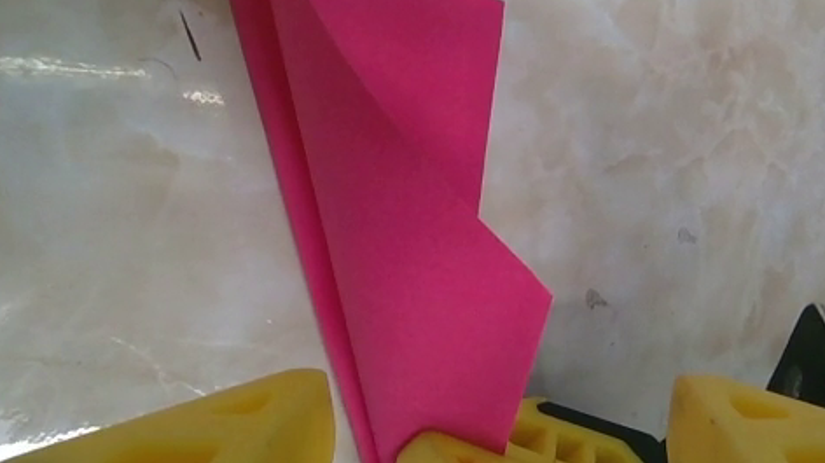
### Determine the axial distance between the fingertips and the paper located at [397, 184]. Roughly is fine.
60 millimetres

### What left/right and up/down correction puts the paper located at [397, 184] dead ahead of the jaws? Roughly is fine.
left by 22 millimetres, up by 2 millimetres

